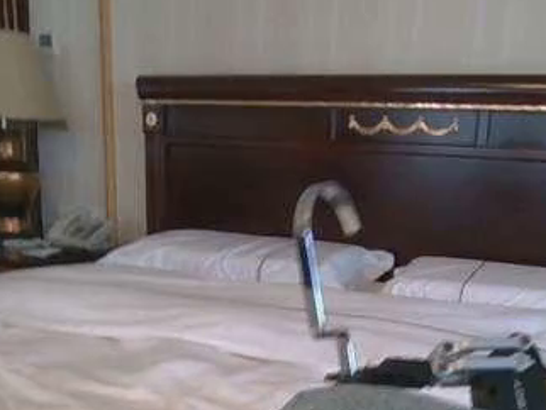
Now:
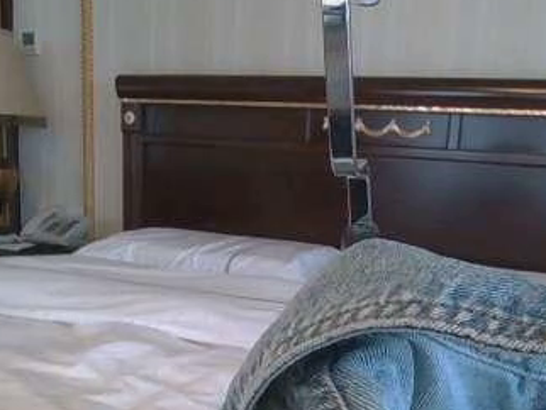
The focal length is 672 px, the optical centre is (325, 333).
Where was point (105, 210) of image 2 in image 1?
[129, 212]
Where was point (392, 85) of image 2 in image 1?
[419, 83]
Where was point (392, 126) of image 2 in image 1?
[420, 124]
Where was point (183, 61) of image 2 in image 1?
[204, 61]
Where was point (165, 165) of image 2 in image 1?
[188, 166]
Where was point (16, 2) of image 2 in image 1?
[32, 3]
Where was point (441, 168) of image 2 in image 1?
[470, 166]
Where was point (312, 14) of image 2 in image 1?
[336, 8]
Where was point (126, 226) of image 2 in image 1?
[150, 227]
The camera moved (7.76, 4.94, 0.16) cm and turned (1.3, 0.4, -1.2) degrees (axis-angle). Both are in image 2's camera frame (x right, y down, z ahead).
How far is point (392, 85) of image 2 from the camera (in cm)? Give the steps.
In image 1: (419, 83)
Lens distortion: small
Without the rotation = (419, 83) rotated by (-1.3, -0.4, 1.2) degrees = (418, 102)
Disparity in x = 418 - 392 = 26 px
Pixels from centre = 418 - 325 = 93 px
Depth = (focal length * move right - pixels from centre * move ahead) / disparity = (672 * 7.76 - 93 * 0.16) / 26 = (5214.72 - 14.88) / 26 = 5199.84 / 26 = 200.0 cm
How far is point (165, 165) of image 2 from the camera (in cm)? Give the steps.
In image 1: (188, 166)
Lens distortion: small
Without the rotation = (188, 166) rotated by (-1.3, -0.4, 1.2) degrees = (187, 179)
Disparity in x = 187 - 165 = 22 px
Pixels from centre = 187 - 325 = -138 px
Depth = (focal length * move right - pixels from centre * move ahead) / disparity = (672 * 7.76 - (-138) * 0.16) / 22 = (5214.72 - (-22.08)) / 22 = 5236.8 / 22 = 238.0 cm
